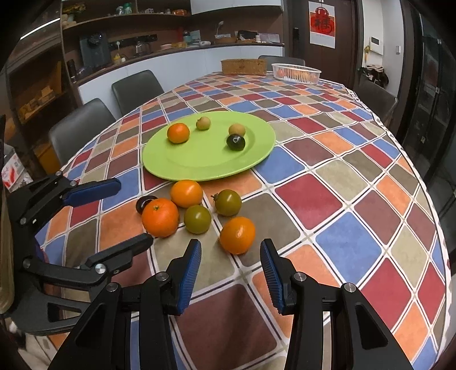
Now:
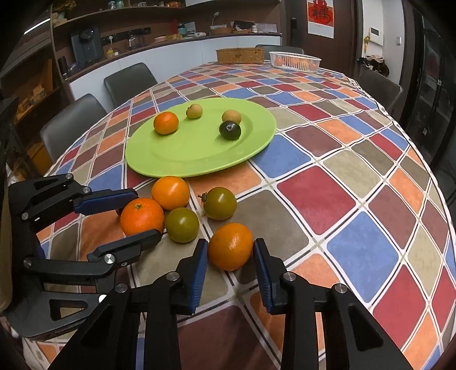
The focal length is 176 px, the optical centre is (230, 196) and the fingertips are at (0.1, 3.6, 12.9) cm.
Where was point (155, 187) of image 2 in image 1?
[174, 188]
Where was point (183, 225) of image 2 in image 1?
[198, 219]
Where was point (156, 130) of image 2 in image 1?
[169, 139]
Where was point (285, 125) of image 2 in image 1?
[283, 137]
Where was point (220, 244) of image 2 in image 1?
[228, 234]
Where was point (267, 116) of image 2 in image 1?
[267, 130]
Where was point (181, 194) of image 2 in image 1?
[197, 194]
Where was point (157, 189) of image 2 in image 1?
[176, 190]
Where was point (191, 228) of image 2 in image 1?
[206, 221]
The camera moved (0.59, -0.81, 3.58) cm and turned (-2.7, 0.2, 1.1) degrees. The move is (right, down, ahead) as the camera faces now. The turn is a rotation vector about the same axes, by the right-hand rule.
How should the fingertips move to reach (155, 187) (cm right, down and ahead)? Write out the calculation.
Match in image 1: (174, 188)
Lens distortion: too large to triangulate
Estimated depth ~ 15.3 cm
Right of the camera ~ -7.0 cm
Down from the camera ~ -0.8 cm
From the fingertips = (right, down, depth) - fingertips = (-7.0, -0.8, 15.3) - (0.1, 3.6, 12.9) = (-7.1, -4.4, 2.4) cm
Between the fingers? no
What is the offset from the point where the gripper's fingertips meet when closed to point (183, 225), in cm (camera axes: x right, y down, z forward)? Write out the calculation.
Match in image 1: (198, 219)
Lens distortion: too large to triangulate
Estimated depth ~ 13.2 cm
Right of the camera ~ -3.7 cm
Down from the camera ~ 2.3 cm
From the fingertips = (right, down, depth) - fingertips = (-3.7, 2.3, 13.2) - (0.1, 3.6, 12.9) = (-3.8, -1.3, 0.3) cm
Between the fingers? maybe
